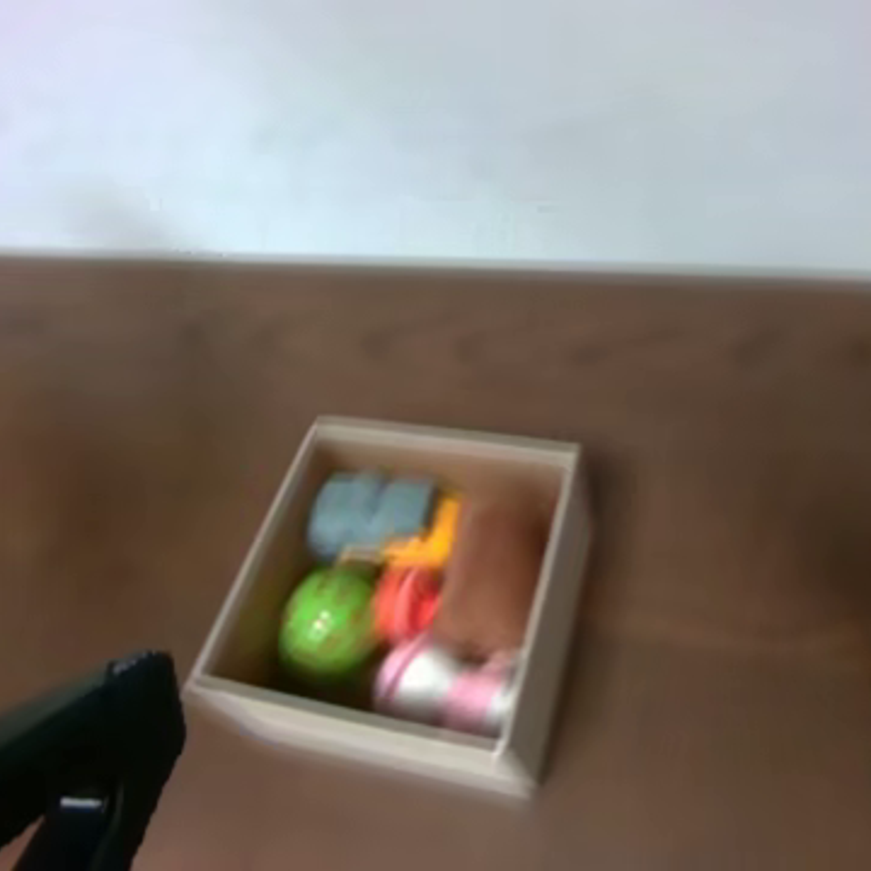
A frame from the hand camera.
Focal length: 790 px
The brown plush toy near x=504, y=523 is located 39.5 cm from the end effector's fingertips.
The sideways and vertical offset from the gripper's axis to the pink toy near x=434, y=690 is 6.7 cm to the left and 26.9 cm down.
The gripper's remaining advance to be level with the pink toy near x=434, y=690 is 29.6 cm.
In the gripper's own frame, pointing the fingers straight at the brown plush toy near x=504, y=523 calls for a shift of 2.6 cm to the left and 18.3 cm down.
